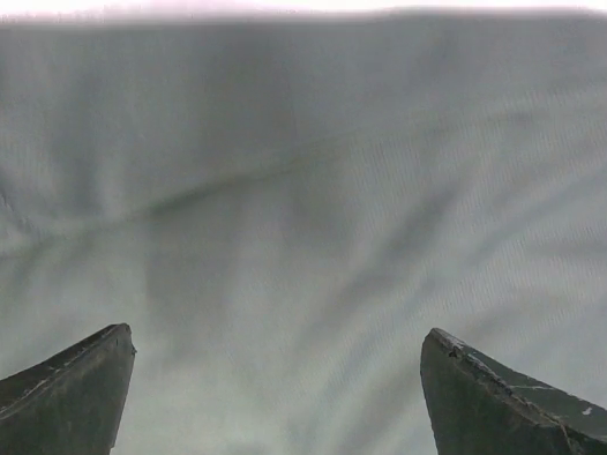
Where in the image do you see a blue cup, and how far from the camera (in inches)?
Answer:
I can't see the blue cup here.
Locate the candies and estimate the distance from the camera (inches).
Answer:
I can't see the candies here.
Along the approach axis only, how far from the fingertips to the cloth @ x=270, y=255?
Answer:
I'd say 1.4 inches.
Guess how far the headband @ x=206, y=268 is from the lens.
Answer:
I don't see the headband anywhere in the frame.
